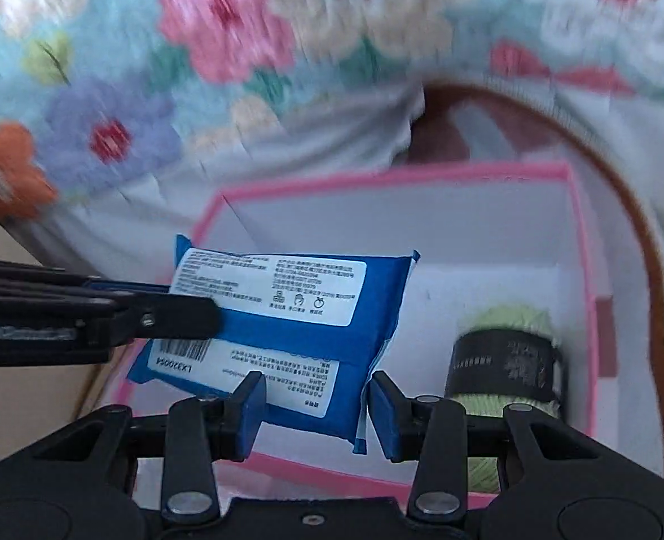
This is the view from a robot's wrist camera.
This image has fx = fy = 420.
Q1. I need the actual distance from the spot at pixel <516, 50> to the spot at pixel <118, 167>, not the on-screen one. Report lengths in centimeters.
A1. About 38.7 centimeters.

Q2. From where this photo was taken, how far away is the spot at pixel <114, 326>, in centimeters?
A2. About 11.5 centimeters.

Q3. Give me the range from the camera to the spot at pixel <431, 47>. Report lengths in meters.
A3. About 0.264 meters.

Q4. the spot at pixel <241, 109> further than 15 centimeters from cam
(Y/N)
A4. Y.

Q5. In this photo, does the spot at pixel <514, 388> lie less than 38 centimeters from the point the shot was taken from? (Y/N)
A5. Y.

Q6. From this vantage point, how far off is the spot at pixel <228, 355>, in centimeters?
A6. About 16.3 centimeters.

